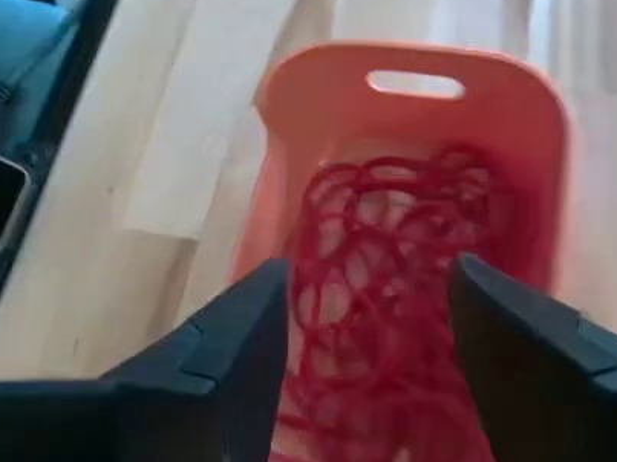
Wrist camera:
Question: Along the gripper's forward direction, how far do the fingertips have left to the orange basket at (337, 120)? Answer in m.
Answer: roughly 0.103 m

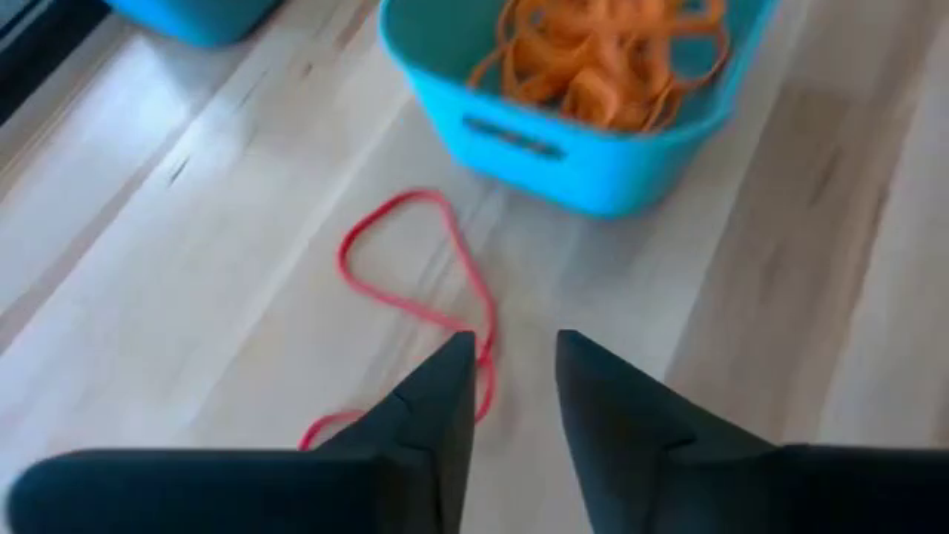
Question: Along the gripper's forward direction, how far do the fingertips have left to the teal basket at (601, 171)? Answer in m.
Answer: roughly 0.036 m

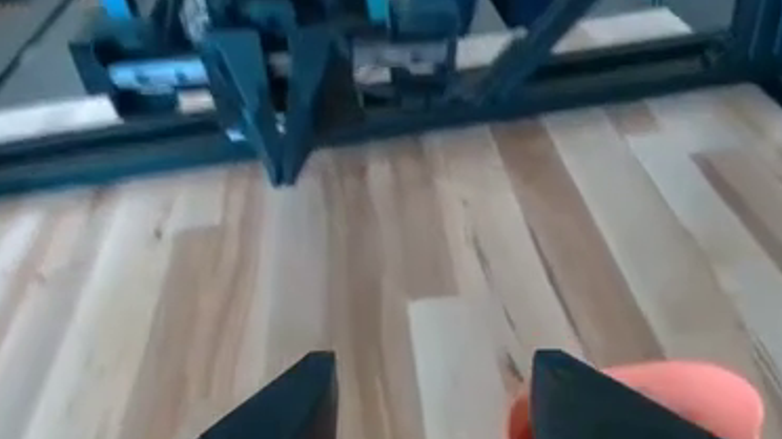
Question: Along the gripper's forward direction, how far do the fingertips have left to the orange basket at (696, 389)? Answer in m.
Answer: roughly 0.151 m

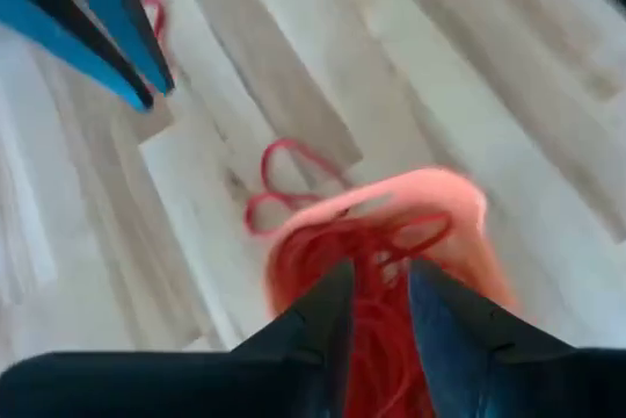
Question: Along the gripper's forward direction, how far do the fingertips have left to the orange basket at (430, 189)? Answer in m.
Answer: roughly 0.116 m

